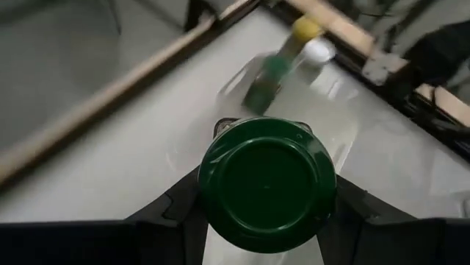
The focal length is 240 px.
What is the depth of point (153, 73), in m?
0.39
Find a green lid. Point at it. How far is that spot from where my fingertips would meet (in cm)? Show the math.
Where the fingertips would meet: pixel (258, 176), depth ≈ 11.0 cm
Green lid: pixel (268, 177), depth ≈ 7.3 cm
Ahead = object depth - fingertip depth = 7.3 - 11.0 = -3.7 cm
Right of the fingertips ≈ 0.0 cm
Down from the fingertips ≈ -0.6 cm
Distance = √(ahead² + right² + down²) = √((-3.7)² + 0.0² + (-0.6)²) = 3.7 cm
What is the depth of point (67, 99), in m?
1.16
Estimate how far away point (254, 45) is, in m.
0.49
